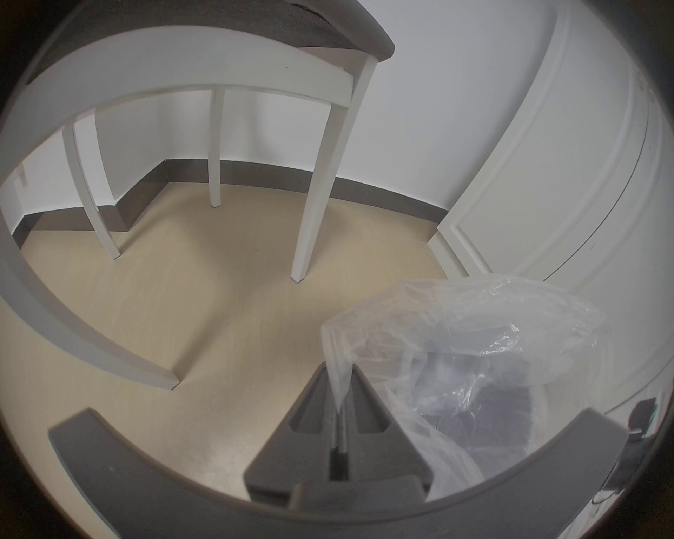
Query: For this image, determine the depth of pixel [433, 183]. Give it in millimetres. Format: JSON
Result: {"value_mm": 721}
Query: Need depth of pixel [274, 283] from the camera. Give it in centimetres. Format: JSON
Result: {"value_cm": 39.9}
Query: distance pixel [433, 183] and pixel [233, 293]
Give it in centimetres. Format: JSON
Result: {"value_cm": 87.5}
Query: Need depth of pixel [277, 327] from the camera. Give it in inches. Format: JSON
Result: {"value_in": 13.4}
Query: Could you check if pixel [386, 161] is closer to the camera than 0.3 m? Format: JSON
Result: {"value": false}
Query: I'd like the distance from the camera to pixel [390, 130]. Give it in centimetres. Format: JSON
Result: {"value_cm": 52.5}
